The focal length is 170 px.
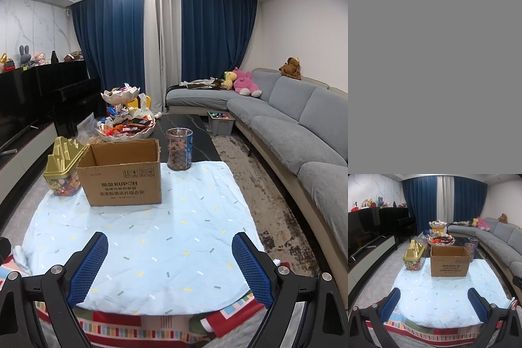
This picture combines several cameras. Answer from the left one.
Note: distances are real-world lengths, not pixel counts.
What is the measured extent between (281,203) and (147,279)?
3.567 ft

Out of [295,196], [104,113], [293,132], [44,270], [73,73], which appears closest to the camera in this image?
[44,270]

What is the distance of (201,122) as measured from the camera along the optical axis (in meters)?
1.142

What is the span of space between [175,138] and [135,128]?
0.769 feet

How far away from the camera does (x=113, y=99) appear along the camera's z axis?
0.736 m

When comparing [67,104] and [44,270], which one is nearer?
[44,270]

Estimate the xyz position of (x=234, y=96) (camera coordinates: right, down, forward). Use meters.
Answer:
(0.771, -0.986, 1.965)

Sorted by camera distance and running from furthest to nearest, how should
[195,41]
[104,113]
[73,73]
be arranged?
[104,113]
[195,41]
[73,73]

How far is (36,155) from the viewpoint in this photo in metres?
1.308

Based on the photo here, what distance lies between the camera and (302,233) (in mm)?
832

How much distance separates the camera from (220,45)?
220.6 cm

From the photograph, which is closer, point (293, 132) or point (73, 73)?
point (293, 132)

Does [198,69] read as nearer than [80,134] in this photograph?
No

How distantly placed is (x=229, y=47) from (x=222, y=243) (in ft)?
9.793

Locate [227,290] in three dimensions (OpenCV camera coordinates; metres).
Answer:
(0.119, 0.250, 0.302)

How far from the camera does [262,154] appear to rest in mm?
1292

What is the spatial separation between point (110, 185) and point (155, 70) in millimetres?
2547

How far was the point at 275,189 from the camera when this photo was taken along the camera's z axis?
117.9 cm

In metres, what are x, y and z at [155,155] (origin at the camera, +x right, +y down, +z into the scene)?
(-0.062, -0.061, 0.590)

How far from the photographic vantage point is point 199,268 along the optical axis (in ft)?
1.161

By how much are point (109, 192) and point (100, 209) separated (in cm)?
7.8

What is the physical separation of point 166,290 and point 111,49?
10.064ft

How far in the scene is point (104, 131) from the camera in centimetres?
78.0
